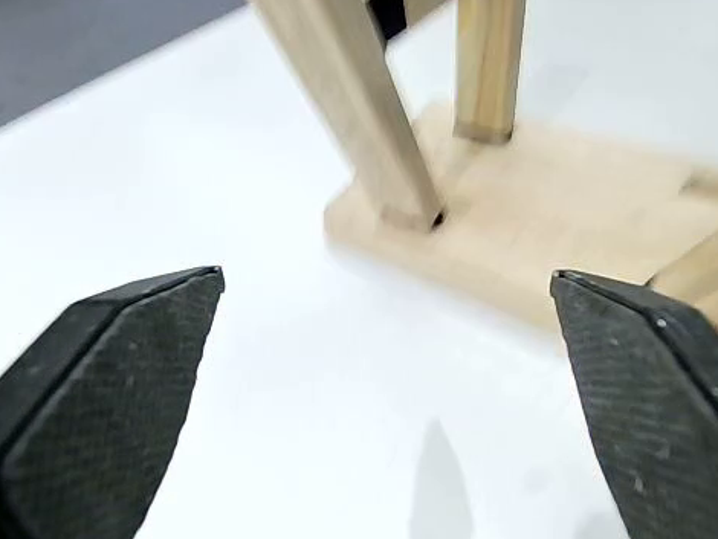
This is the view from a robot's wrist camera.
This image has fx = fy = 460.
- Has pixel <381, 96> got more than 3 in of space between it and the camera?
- yep
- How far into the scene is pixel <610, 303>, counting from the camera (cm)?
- 7.2 cm
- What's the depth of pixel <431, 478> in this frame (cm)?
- 19.1 cm
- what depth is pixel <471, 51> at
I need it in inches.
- 9.9 in
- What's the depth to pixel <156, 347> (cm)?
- 7.8 cm
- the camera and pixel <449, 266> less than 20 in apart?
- yep
